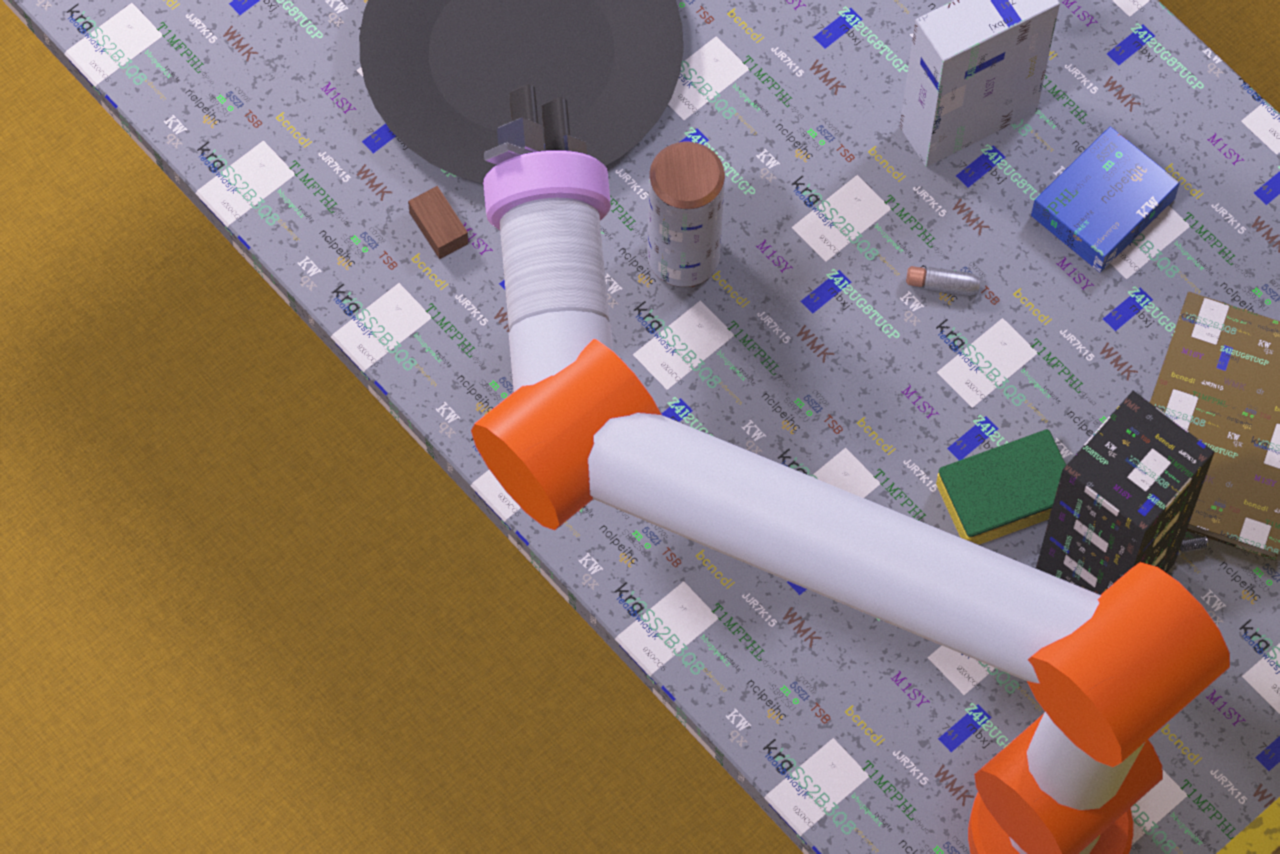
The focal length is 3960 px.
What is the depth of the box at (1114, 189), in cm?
297.0
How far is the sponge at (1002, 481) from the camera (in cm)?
284.2
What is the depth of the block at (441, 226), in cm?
295.5
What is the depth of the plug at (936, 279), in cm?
282.1
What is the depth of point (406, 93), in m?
2.939
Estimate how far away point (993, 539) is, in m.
2.810
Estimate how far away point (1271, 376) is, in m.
2.851
